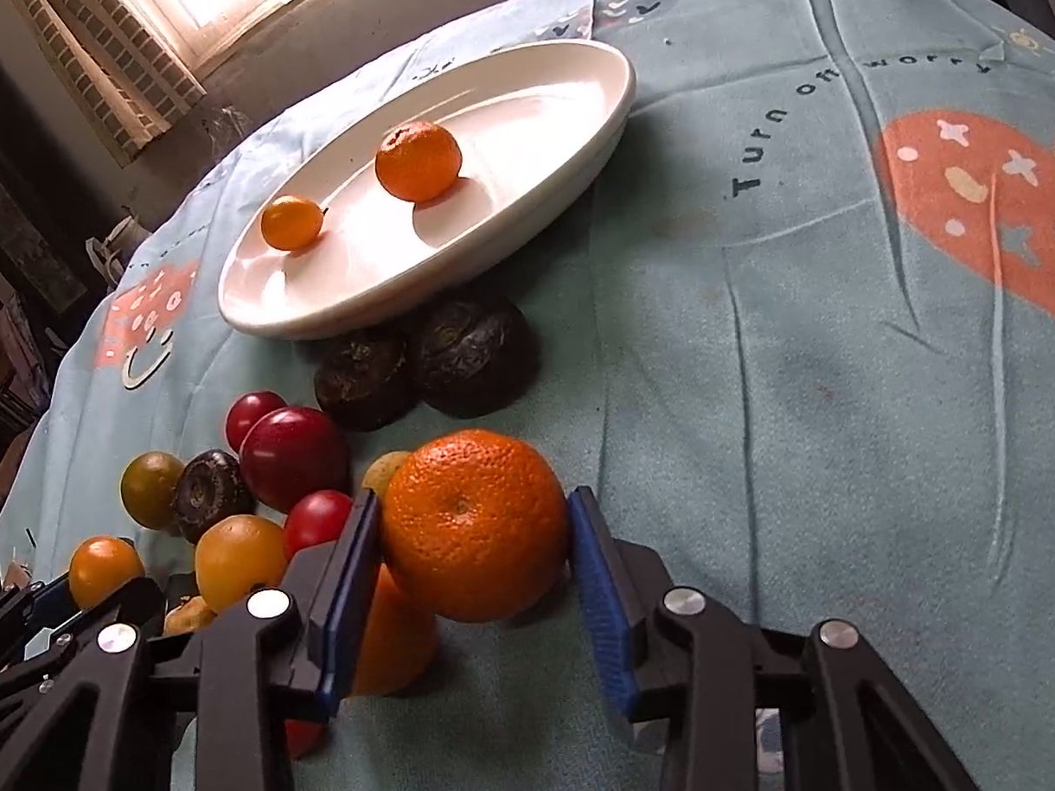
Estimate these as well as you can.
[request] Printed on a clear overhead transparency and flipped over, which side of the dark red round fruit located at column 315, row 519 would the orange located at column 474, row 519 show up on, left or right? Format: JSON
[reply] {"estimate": "left"}
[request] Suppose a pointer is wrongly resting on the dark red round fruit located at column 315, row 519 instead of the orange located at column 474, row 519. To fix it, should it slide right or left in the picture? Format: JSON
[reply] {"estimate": "right"}
